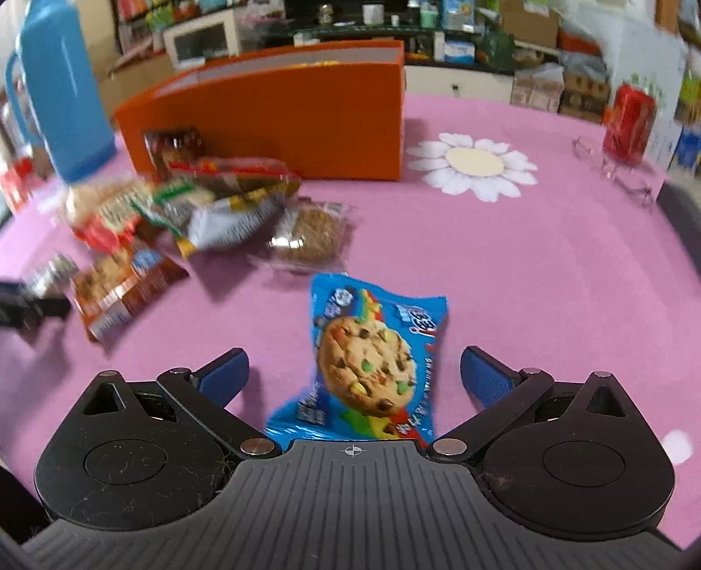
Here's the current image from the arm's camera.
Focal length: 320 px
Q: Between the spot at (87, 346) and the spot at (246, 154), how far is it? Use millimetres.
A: 205 millimetres
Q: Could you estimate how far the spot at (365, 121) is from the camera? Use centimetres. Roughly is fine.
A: 23 centimetres
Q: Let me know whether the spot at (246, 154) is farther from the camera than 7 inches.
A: Yep
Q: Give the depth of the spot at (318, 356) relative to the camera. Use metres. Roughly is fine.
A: 0.13 metres
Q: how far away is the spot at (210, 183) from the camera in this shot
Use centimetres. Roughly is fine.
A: 20 centimetres
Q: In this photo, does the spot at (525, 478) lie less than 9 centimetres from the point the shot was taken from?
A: Yep
